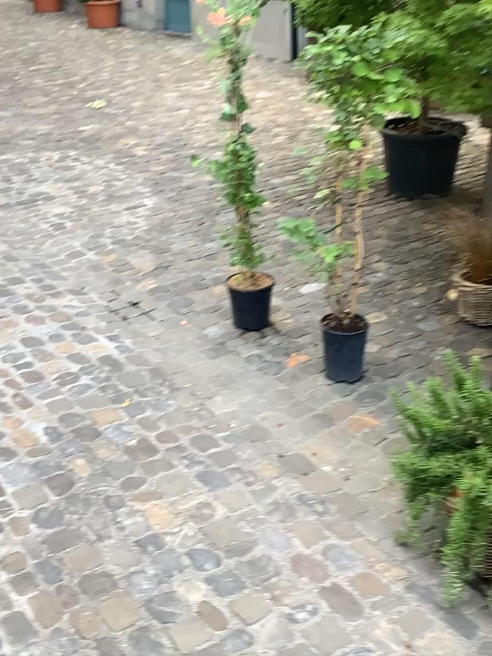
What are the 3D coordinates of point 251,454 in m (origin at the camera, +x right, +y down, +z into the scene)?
(0.02, 0.40, 2.79)

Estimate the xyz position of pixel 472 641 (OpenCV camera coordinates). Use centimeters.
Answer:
(52, 72, 206)

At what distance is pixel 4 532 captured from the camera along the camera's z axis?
2.40m

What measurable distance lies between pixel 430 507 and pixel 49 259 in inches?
106

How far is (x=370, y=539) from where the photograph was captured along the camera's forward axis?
94.4 inches

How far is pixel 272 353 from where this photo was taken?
11.3 ft

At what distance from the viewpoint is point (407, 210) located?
4.92m

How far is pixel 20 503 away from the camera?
251cm

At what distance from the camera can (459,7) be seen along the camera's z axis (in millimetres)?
3183

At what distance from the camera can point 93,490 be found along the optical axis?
101 inches

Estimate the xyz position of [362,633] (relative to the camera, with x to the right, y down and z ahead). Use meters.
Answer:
(0.27, 0.71, 2.07)

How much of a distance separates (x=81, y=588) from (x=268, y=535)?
20.2 inches

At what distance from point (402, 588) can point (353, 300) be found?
1842 mm

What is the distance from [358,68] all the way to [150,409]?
1.36 meters

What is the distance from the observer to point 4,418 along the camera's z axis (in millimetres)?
2940

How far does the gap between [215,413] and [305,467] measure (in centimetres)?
43

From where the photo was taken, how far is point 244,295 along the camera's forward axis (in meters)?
3.46
